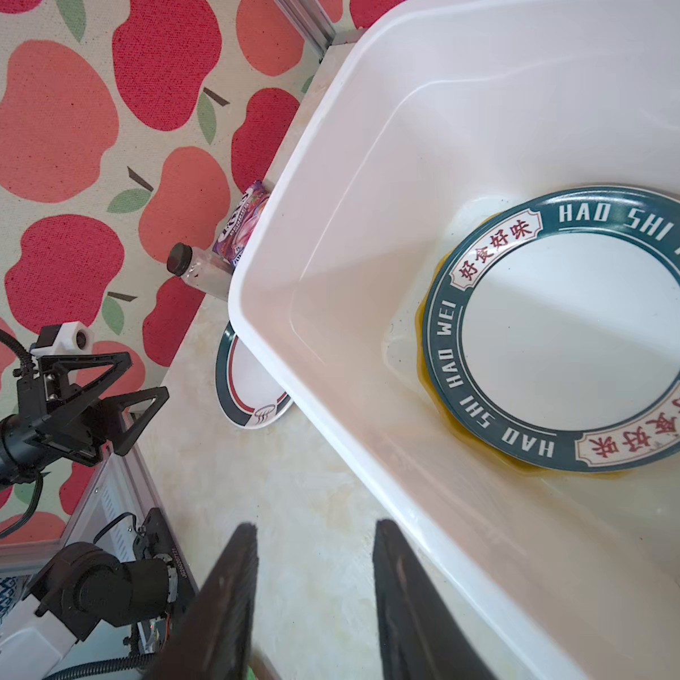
1. How far should the hand move laterally to line up with the lettered dark-rimmed plate seen at <593, 327>?
A) 186 mm left
B) 186 mm right
B
2. How far forward until the jaws are level with the lettered dark-rimmed plate seen at <593, 327>?
A) 38 mm
B) 345 mm
C) 80 mm
D) 166 mm
D
